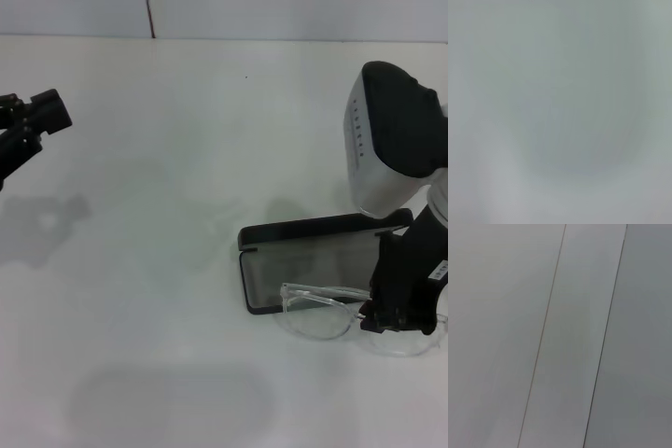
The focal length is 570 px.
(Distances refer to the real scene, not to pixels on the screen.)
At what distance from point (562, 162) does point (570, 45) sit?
58 mm

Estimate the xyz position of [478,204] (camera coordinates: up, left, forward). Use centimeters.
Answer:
(-4.2, 3.7, 26.6)

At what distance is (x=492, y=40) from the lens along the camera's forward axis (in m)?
0.289

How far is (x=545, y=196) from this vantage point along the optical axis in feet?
0.855

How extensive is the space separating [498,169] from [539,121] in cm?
2.9

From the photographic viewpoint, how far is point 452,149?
0.907ft

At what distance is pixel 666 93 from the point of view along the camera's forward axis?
263 mm

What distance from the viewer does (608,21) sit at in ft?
0.916

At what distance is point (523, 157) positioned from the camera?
0.268 metres

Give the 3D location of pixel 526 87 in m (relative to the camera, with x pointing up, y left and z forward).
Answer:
(0.012, 0.016, 0.278)

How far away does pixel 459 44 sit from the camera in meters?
0.292

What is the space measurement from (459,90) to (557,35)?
5.5cm

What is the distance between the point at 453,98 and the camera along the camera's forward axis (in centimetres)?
28.4

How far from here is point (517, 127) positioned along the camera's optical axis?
10.74 inches

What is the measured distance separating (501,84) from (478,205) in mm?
59

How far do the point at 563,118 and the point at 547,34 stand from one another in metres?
0.045

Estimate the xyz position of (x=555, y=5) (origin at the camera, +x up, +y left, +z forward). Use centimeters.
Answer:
(5.4, 0.2, 28.7)

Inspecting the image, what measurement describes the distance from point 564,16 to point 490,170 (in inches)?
3.30
